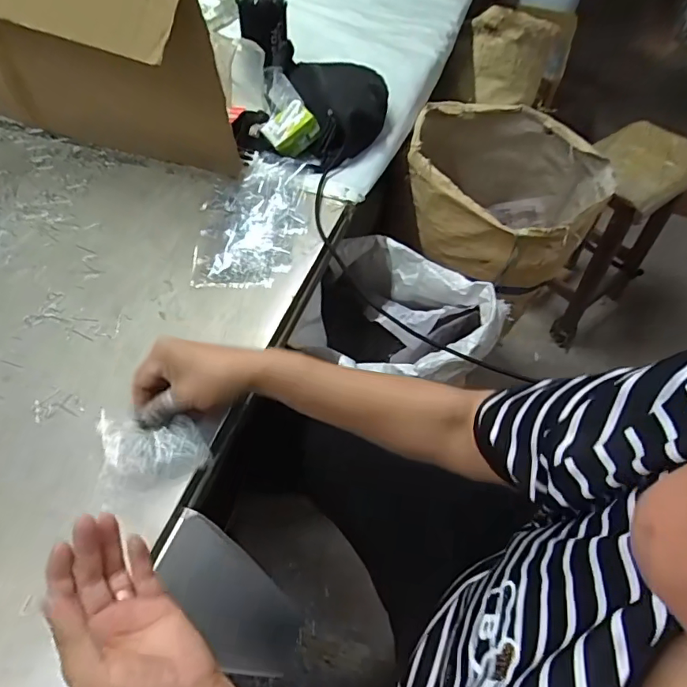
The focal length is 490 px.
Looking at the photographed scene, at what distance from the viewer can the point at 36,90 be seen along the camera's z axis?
762 millimetres

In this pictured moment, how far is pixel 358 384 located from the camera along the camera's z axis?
0.446 m

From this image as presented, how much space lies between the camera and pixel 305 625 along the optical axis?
1008 millimetres

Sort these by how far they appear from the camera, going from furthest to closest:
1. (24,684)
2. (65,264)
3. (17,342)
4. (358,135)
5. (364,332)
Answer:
(364,332), (358,135), (65,264), (17,342), (24,684)

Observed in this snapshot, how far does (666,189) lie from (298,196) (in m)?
0.978

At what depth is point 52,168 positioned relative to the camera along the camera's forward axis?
0.728 metres

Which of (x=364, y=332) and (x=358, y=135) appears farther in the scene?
(x=364, y=332)

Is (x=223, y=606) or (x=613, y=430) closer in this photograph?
(x=613, y=430)

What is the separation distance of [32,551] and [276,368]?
0.253 meters

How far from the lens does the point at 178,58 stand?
1.867 feet

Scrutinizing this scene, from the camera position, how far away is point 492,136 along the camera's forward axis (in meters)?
1.041

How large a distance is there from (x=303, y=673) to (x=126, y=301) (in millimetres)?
824

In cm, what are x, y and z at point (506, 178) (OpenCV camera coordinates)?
(37.5, -38.1, 111.8)

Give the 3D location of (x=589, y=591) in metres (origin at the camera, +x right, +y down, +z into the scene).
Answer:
(0.129, 0.130, 0.254)

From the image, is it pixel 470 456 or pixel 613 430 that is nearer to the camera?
pixel 613 430

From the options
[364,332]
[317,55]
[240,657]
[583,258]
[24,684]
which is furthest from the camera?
[583,258]

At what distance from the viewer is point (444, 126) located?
3.301ft

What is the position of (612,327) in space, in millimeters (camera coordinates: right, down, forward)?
(939, -57, 1698)

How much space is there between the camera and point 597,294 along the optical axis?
164.7 cm

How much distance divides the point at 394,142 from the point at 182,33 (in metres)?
0.377

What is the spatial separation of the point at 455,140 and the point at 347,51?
320 mm

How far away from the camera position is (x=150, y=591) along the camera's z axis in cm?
36.3

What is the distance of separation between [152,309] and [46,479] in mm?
210
